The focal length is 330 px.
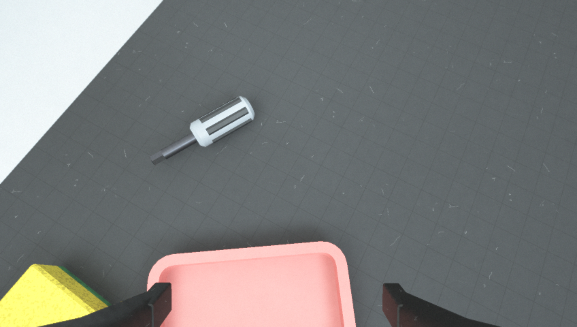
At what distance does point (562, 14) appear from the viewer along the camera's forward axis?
32.7 centimetres

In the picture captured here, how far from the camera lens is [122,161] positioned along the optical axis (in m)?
0.27

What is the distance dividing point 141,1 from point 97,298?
117.1 centimetres

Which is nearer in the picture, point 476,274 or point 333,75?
point 476,274

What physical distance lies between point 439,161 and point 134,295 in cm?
25.9

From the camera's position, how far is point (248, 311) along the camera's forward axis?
0.23 m

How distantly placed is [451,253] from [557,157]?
0.420ft

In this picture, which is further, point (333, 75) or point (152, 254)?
point (333, 75)

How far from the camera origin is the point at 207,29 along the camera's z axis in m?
0.32

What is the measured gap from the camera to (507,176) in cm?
26.8

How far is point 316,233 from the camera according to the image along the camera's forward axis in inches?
9.92

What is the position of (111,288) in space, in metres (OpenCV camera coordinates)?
(-0.129, 0.091, 0.238)

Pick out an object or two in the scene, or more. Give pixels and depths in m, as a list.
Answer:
- screwdriver [211,127]: 0.258 m
- tray [258,287]: 0.236 m

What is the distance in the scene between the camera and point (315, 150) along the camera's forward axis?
27.6 centimetres

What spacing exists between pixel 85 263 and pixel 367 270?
0.21 meters

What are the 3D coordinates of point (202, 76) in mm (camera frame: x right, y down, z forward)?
(-79, -80, 302)

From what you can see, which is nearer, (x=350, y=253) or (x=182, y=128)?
(x=350, y=253)

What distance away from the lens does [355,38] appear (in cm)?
31.7
